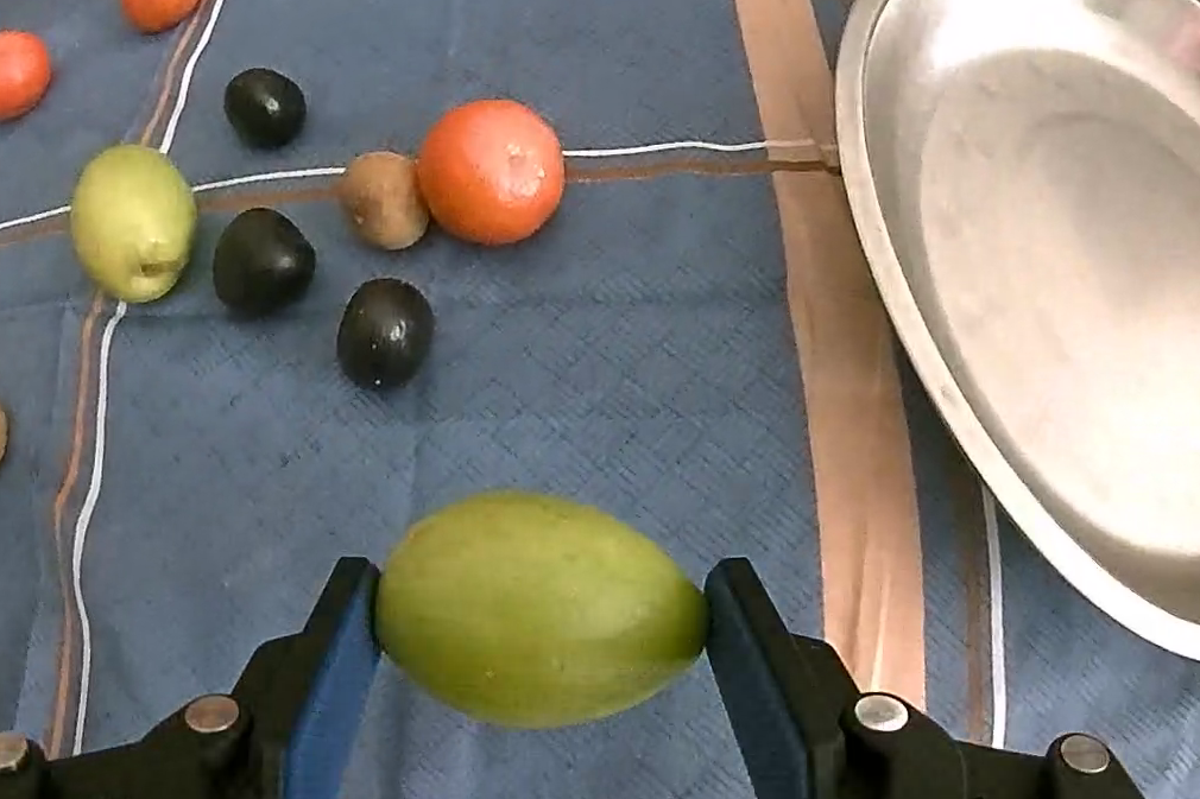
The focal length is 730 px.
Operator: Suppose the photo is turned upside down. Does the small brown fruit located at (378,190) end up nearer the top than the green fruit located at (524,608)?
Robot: no
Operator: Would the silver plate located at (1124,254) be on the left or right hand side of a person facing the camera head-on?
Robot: left
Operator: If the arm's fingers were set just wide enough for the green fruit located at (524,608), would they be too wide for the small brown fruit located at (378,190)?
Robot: yes
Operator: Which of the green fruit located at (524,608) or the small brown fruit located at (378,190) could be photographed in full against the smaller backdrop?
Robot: the small brown fruit
